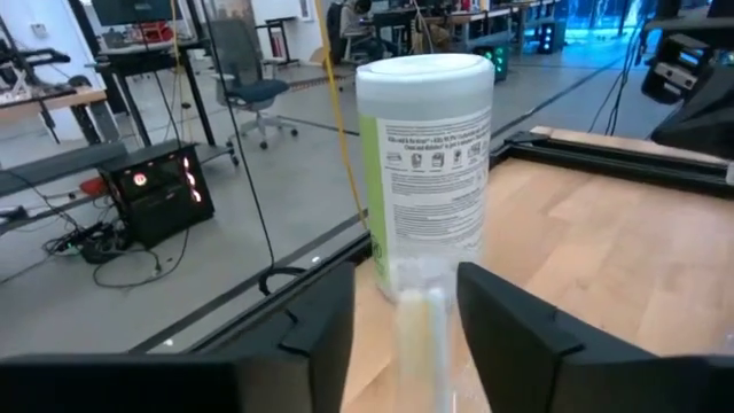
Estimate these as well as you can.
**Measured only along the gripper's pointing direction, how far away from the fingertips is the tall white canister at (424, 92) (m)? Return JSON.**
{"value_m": 0.164}

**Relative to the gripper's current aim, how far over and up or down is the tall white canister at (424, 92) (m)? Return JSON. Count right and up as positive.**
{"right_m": 0.026, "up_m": 0.045}

